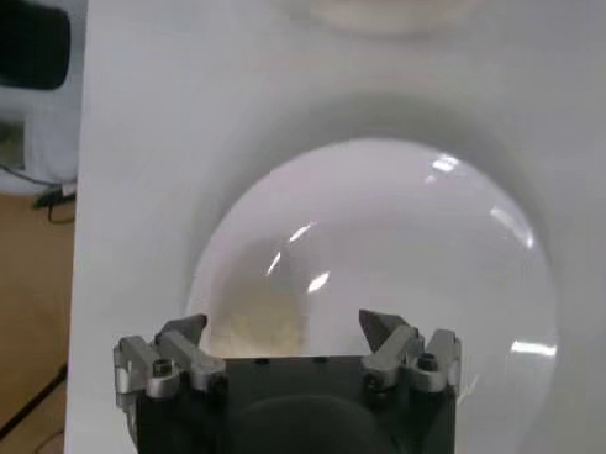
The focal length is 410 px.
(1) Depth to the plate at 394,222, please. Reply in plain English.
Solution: The depth at the plate at 394,222 is 366 mm.
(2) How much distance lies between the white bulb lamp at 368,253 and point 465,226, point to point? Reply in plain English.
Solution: I'd need a view that shows the white bulb lamp, and this one doesn't.
